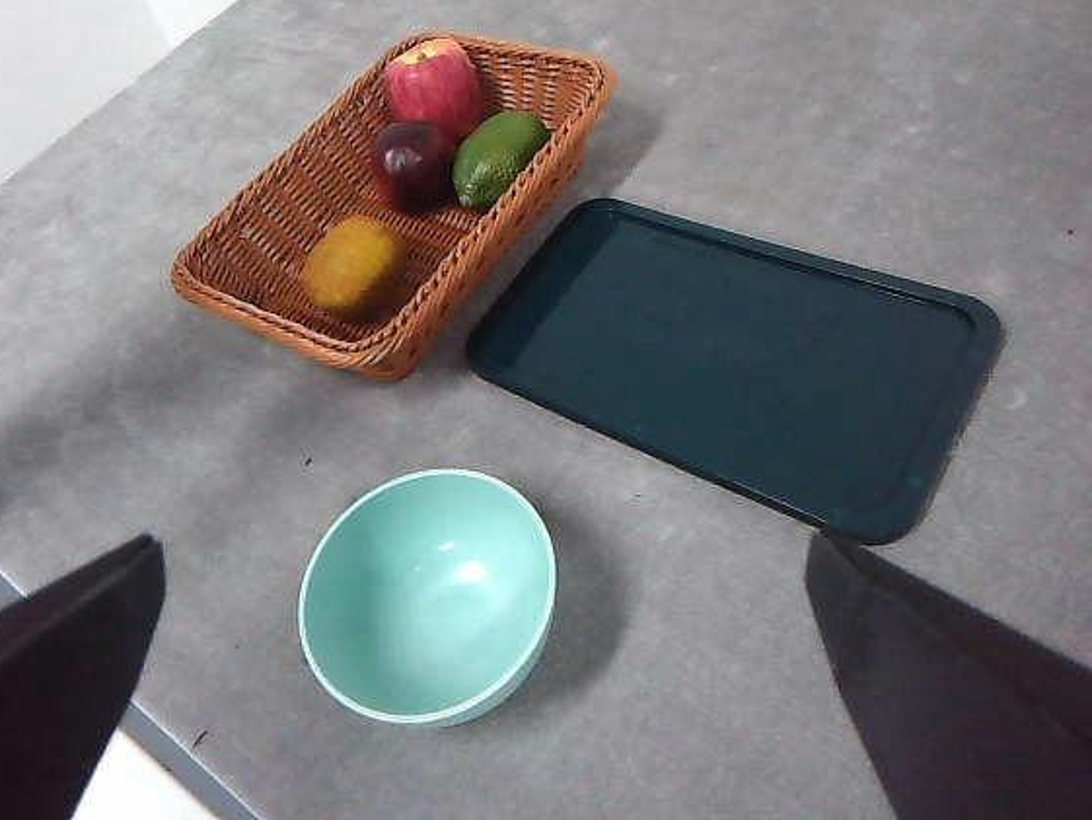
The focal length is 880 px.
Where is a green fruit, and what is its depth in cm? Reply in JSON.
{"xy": [499, 156], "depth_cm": 56.8}
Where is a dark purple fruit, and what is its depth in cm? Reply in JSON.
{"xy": [413, 160], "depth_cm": 58.3}
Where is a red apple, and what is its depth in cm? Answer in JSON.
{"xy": [436, 84], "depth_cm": 61.2}
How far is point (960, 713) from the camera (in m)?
0.09
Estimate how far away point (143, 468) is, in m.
0.55
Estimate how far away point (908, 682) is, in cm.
9.7
